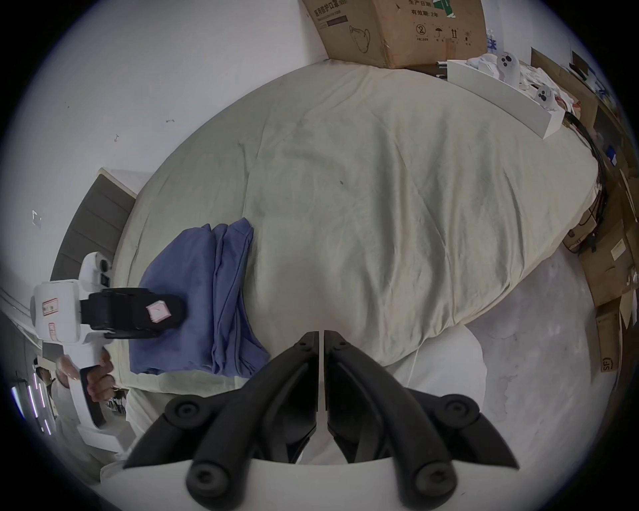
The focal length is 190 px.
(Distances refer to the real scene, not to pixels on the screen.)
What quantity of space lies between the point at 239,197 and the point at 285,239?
0.129 m

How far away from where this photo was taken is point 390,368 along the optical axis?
0.440 ft

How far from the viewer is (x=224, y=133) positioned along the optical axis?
464 millimetres

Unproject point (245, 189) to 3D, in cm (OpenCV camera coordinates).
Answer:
(-11.6, -10.4, 27.3)

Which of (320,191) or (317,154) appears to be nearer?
(320,191)

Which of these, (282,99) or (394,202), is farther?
(282,99)

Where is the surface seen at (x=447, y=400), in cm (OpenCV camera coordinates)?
(4.6, 5.2, 4.4)

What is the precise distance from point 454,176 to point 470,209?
4.7 cm

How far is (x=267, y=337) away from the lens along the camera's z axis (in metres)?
0.170

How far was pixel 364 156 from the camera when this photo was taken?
8.65 inches

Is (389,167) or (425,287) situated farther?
(389,167)

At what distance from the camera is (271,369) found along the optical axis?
0.065m

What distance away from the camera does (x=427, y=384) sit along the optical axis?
0.119m

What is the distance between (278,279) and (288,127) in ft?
1.016

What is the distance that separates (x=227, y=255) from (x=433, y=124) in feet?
1.135

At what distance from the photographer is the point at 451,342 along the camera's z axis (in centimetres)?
12.7

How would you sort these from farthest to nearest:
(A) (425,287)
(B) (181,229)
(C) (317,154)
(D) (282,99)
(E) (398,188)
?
(D) (282,99)
(B) (181,229)
(C) (317,154)
(E) (398,188)
(A) (425,287)

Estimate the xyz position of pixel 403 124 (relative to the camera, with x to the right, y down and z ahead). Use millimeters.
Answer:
(128, -199, 225)

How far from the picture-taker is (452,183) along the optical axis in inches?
6.47

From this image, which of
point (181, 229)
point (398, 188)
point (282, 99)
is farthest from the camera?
point (282, 99)

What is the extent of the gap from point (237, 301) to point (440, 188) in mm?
249

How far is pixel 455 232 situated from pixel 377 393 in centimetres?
15.9

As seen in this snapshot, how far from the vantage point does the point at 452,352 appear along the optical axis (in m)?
0.124
